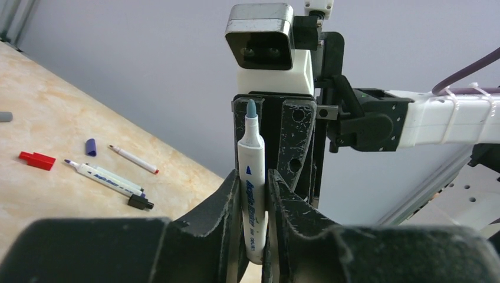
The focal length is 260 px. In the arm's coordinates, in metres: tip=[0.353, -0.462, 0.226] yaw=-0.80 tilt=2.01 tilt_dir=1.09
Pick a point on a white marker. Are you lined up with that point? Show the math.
White marker: pixel (250, 144)
Where the gripper would land if lowered vertically: below the picture
Offset right in the picture ≈ -0.018 m
Offset up in the picture ≈ -0.031 m (measured parallel to the ground, though from here the point appears above the landing spot)
Picture right, in the arm's axes = (cos(yaw), sin(yaw)) = (cos(-0.80), sin(-0.80)) = (0.697, -0.717)
Picture up, in the arm's axes = (-sin(yaw), cos(yaw)) = (0.717, 0.697)
Move = offset right × picture right + offset up × picture up = -0.018 × (0.697, -0.717) + (-0.031) × (0.717, 0.697) = (-0.035, -0.009) m
Target = tip + move = (0.353, -0.462) + (-0.035, -0.009) = (0.318, -0.471) m
Distance to move = √((-0.035)² + (-0.009)²) = 0.036 m
Lined up (within 0.02 m)? 0.036 ≥ 0.02, so no
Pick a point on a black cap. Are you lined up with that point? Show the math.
Black cap: pixel (138, 201)
Where the gripper would land if lowered vertically: below the picture
Offset right in the picture ≈ -0.060 m
Offset up in the picture ≈ 0.171 m
Picture right, in the arm's axes = (cos(yaw), sin(yaw)) = (cos(-0.80), sin(-0.80)) = (0.697, -0.717)
Picture up, in the arm's axes = (-sin(yaw), cos(yaw)) = (0.717, 0.697)
Move = offset right × picture right + offset up × picture up = -0.060 × (0.697, -0.717) + 0.171 × (0.717, 0.697) = (0.081, 0.162) m
Target = tip + move = (0.353, -0.462) + (0.081, 0.162) = (0.434, -0.300) m
Distance to move = √(0.081² + 0.162²) = 0.181 m
Lined up (within 0.02 m)? 0.181 ≥ 0.02, so no
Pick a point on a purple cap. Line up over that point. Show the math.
Purple cap: pixel (91, 148)
Where the gripper would land if lowered vertically: below the picture
Offset right in the picture ≈ -0.162 m
Offset up in the picture ≈ 0.217 m
Picture right, in the arm's axes = (cos(yaw), sin(yaw)) = (cos(-0.80), sin(-0.80)) = (0.697, -0.717)
Picture up, in the arm's axes = (-sin(yaw), cos(yaw)) = (0.717, 0.697)
Move = offset right × picture right + offset up × picture up = -0.162 × (0.697, -0.717) + 0.217 × (0.717, 0.697) = (0.043, 0.267) m
Target = tip + move = (0.353, -0.462) + (0.043, 0.267) = (0.396, -0.195) m
Distance to move = √(0.043² + 0.267²) = 0.270 m
Already lined up (within 0.02 m)? 0.270 ≥ 0.02, so no
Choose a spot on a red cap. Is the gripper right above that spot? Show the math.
Red cap: pixel (39, 160)
Where the gripper would land if lowered vertically: below the picture
Offset right in the picture ≈ -0.182 m
Offset up in the picture ≈ 0.143 m
Picture right, in the arm's axes = (cos(yaw), sin(yaw)) = (cos(-0.80), sin(-0.80)) = (0.697, -0.717)
Picture up, in the arm's axes = (-sin(yaw), cos(yaw)) = (0.717, 0.697)
Move = offset right × picture right + offset up × picture up = -0.182 × (0.697, -0.717) + 0.143 × (0.717, 0.697) = (-0.024, 0.230) m
Target = tip + move = (0.353, -0.462) + (-0.024, 0.230) = (0.329, -0.232) m
Distance to move = √((-0.024)² + 0.230²) = 0.231 m
Lined up (within 0.02 m)? 0.231 ≥ 0.02, so no
